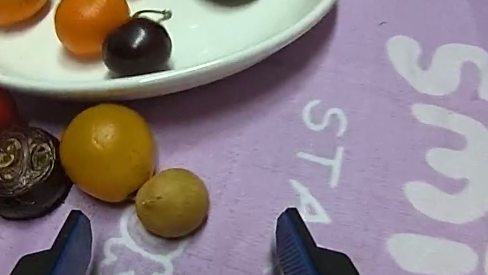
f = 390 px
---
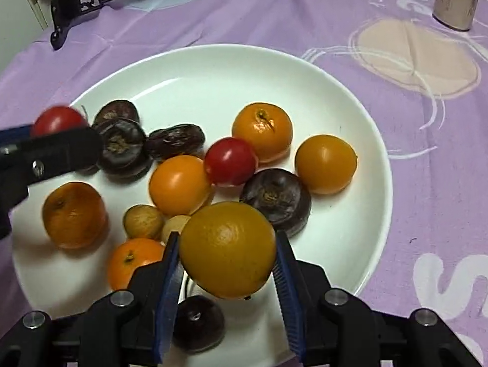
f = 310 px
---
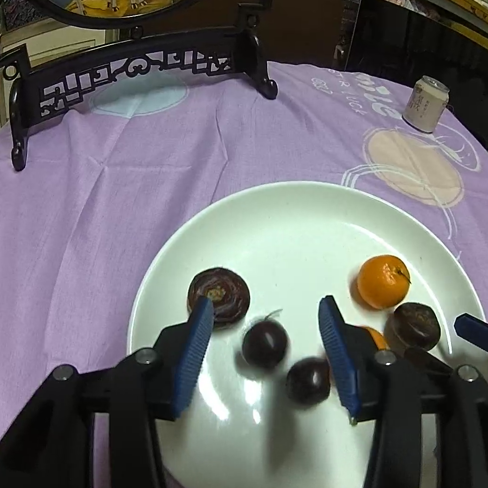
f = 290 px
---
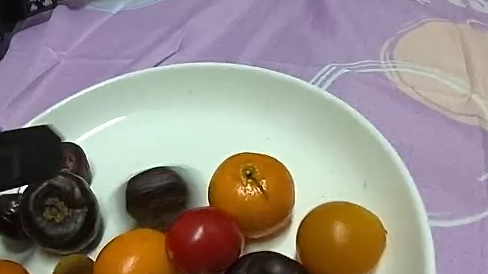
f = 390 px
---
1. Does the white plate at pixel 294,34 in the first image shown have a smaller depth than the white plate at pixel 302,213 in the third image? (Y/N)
Y
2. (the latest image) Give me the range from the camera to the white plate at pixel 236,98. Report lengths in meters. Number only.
0.234
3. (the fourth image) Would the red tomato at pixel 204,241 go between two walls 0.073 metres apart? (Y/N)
Y
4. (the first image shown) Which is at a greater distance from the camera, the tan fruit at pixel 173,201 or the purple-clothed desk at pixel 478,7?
purple-clothed desk
